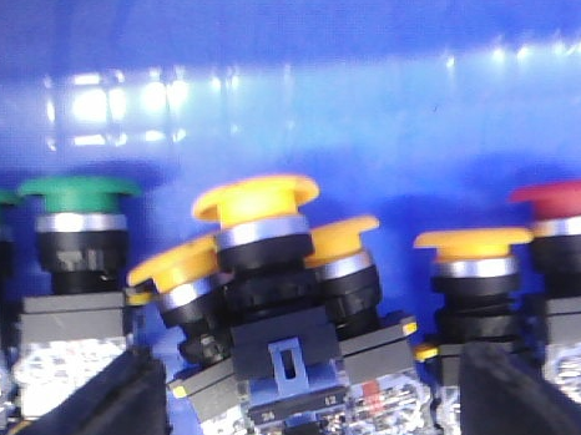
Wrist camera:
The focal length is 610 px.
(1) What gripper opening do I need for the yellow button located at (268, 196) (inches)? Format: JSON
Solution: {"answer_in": 0.4}
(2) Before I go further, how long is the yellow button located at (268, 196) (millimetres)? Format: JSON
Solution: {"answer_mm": 37}
